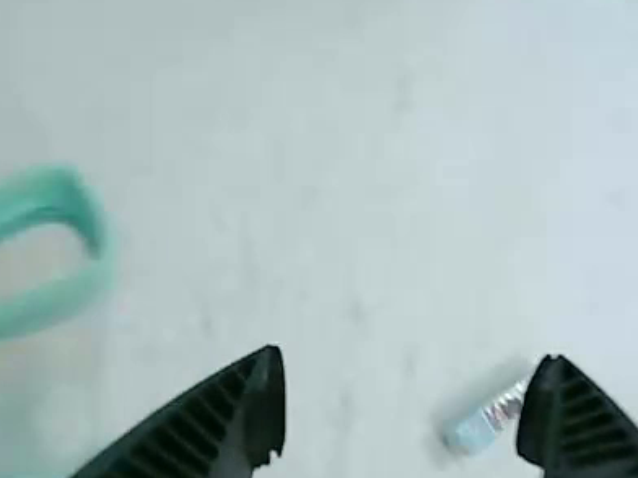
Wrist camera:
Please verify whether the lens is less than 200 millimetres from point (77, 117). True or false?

False.

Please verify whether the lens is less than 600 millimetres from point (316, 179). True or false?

True.

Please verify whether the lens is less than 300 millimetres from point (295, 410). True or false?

False.

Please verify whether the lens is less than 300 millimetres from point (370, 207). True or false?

False.

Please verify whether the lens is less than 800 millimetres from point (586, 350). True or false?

True.

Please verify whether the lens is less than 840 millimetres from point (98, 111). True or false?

True.

